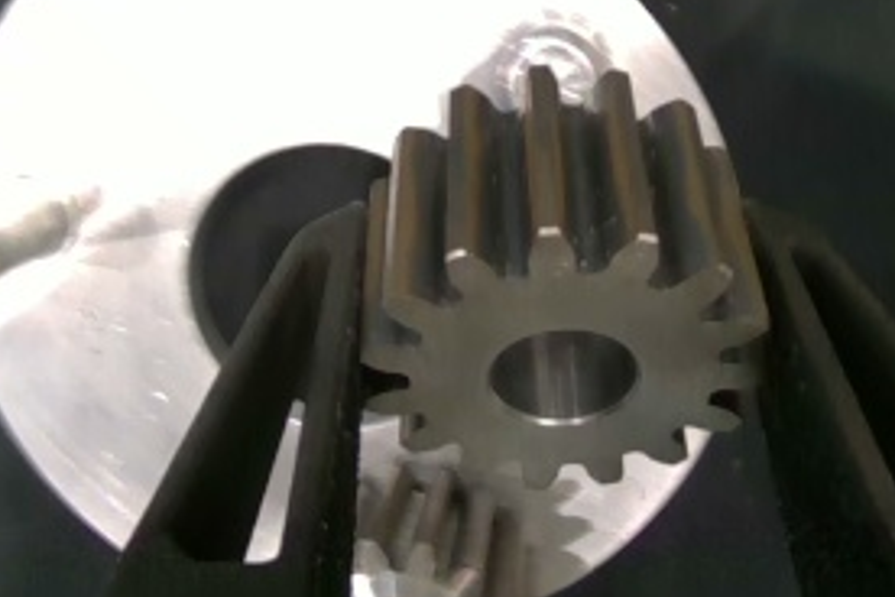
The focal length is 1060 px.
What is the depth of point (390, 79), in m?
0.165
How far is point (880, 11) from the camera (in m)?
0.160
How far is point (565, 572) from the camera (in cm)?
18.8
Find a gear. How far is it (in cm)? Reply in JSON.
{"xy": [562, 287], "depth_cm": 9.8}
